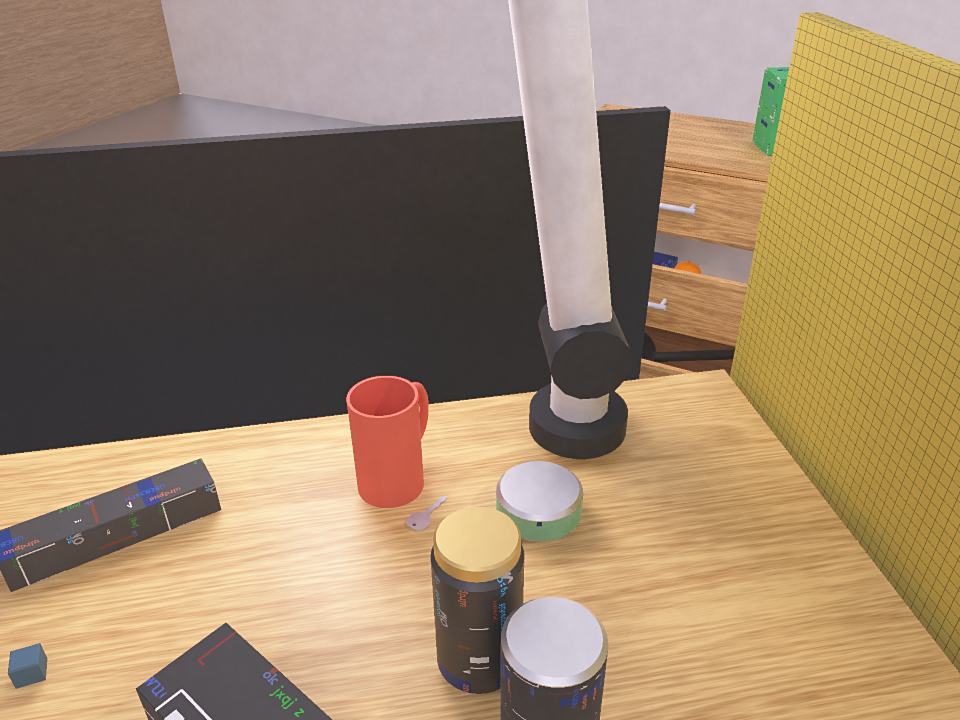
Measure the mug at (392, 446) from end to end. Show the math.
Physical size ≈ 13.1 cm
Edge pixels: (384, 376), (400, 505)
Size in pixels = √((400 − 384)² + (505 − 376)²) = 130 px
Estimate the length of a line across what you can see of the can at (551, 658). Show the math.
Physical size ≈ 7.0 cm
Edge pixels: (501, 658), (606, 658)
Size in pixels = 606 − 501 = 105 px
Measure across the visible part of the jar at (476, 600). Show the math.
Physical size ≈ 6.6 cm
Edge pixels: (433, 600), (522, 600)
Size in pixels = 522 − 433 = 89 px
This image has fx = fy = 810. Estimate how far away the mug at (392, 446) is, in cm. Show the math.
Distance from the camera = focal length × physical size ÷ size in pixels = 810 × 13.1 ÷ 130 = 81.6 cm
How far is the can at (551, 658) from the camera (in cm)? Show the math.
Distance from the camera = focal length × physical size ÷ size in pixels = 810 × 7.0 ÷ 105 = 54.0 cm
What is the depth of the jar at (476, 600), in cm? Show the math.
Distance from the camera = focal length × physical size ÷ size in pixels = 810 × 6.6 ÷ 89 = 60.1 cm
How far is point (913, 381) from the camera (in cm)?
69.8
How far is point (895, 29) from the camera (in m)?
2.95
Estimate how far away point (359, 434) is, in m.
0.78
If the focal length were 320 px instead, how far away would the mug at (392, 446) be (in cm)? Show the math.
Distance from the camera = focal length × physical size ÷ size in pixels = 320 × 13.1 ÷ 130 = 32.2 cm
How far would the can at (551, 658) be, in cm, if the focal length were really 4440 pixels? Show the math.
Distance from the camera = focal length × physical size ÷ size in pixels = 4440 × 7.0 ÷ 105 = 296.0 cm
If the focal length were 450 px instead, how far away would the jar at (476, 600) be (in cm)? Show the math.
Distance from the camera = focal length × physical size ÷ size in pixels = 450 × 6.6 ÷ 89 = 33.4 cm
